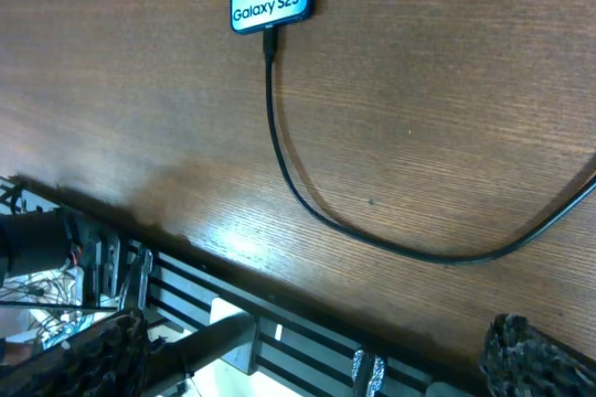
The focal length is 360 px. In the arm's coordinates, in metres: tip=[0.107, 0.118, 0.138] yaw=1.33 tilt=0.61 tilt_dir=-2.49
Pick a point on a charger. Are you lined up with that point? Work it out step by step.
Charger: pixel (270, 100)
Where the gripper would land if it went straight down: (436, 239)
Gap right in the picture ~ -0.128 m
Gap up in the picture ~ 0.097 m
Picture right, in the arm's axes = (cos(yaw), sin(yaw)) = (cos(1.33), sin(1.33)) = (0.238, 0.971)
Picture up, in the arm's axes = (-sin(yaw), cos(yaw)) = (-0.971, 0.238)
Move = gap right * picture right + gap up * picture up = -0.128 * (0.238, 0.971) + 0.097 * (-0.971, 0.238) = (-0.125, -0.101) m
Target = tip + move = (0.107, 0.118) + (-0.125, -0.101) = (-0.018, 0.017) m
Length of the move = sqrt((-0.125)**2 + (-0.101)**2) = 0.161 m
Lined up (within 0.02 m)? 0.161 >= 0.02, so no
